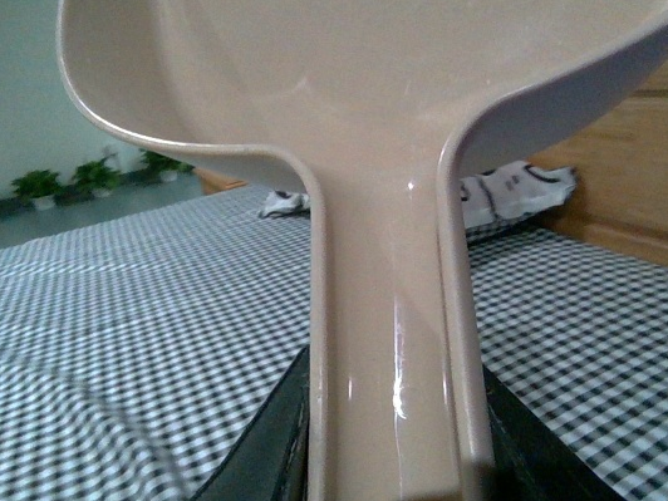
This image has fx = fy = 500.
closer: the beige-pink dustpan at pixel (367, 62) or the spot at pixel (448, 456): spot at pixel (448, 456)
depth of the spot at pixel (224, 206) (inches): 54.3
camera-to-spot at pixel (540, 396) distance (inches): 20.5
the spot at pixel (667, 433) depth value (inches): 17.7
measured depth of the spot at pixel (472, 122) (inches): 3.5
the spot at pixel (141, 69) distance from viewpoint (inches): 7.6
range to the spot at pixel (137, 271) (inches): 39.7
